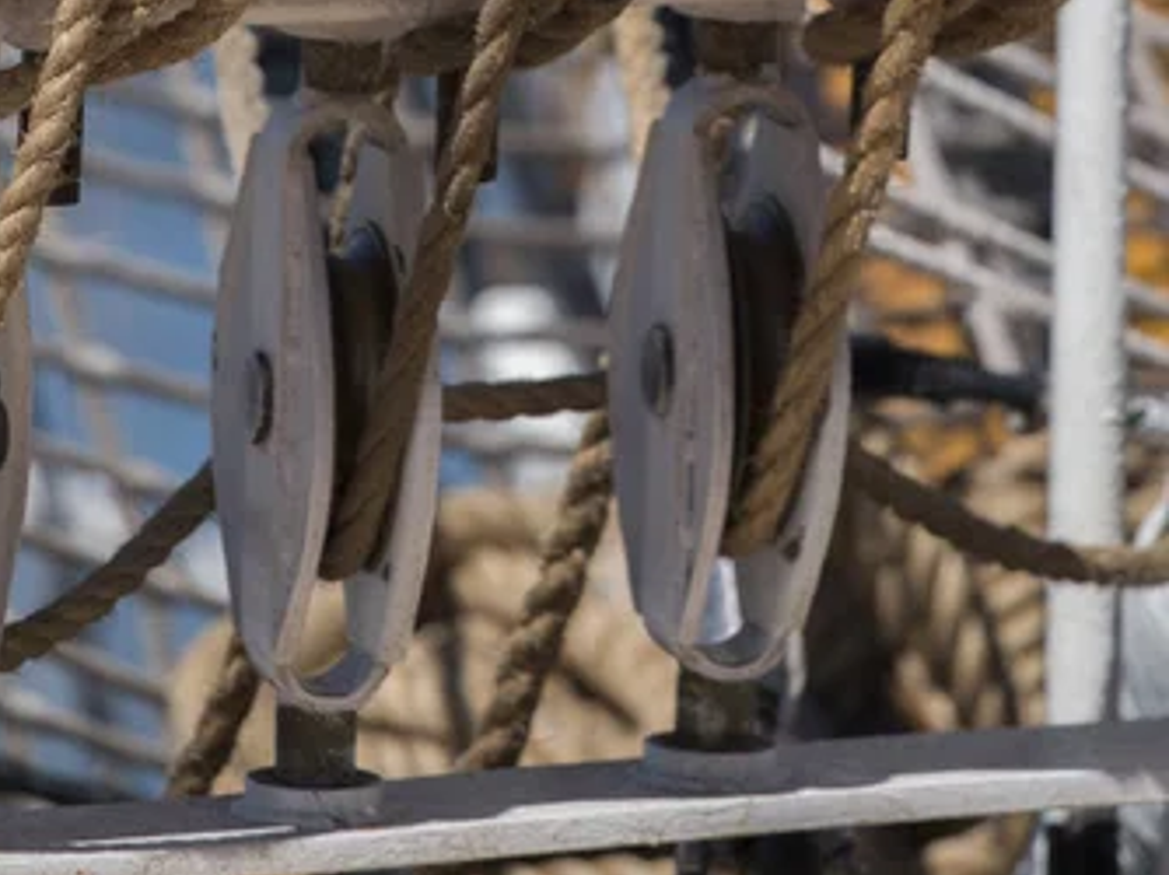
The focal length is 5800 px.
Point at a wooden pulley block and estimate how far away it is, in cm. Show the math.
Location: (320, 400)
Opposite edges: (313, 708), (320, 99)
Span in pixels = √((320 - 313)² + (708 - 99)²) = 609 px
True span ≈ 27.5 cm
Depth = focal length × true span / span in pixels = 5800 × 27.5 / 609 = 261.9 cm
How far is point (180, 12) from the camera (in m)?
2.46
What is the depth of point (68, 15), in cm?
241.9
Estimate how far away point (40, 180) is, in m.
2.47
